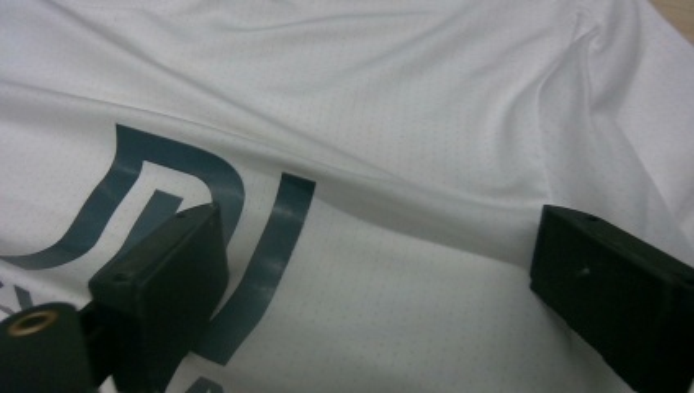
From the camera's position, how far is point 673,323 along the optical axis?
0.201 feet

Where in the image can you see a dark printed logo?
[159, 213]

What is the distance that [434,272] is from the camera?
0.106m

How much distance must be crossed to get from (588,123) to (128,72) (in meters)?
0.190

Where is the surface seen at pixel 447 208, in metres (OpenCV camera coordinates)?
(0.030, 0.004, 0.107)

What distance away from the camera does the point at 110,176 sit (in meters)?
0.130

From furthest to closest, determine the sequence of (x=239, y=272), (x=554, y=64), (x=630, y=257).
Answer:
(x=554, y=64) → (x=239, y=272) → (x=630, y=257)

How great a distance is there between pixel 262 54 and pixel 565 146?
0.409 ft

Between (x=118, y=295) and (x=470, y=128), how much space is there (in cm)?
12.6

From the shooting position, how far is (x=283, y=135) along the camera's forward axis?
0.142 metres

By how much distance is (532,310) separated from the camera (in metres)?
0.097

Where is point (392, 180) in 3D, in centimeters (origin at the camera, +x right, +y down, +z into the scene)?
(1.6, -0.5, 12.5)

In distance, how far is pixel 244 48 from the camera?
0.156m

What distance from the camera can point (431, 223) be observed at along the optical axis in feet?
0.363

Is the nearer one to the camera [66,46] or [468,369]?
[468,369]

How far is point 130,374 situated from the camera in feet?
0.207

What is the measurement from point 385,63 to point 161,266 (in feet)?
0.395

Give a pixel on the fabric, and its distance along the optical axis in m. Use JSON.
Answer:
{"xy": [426, 148], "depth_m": 0.137}

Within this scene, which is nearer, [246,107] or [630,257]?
[630,257]
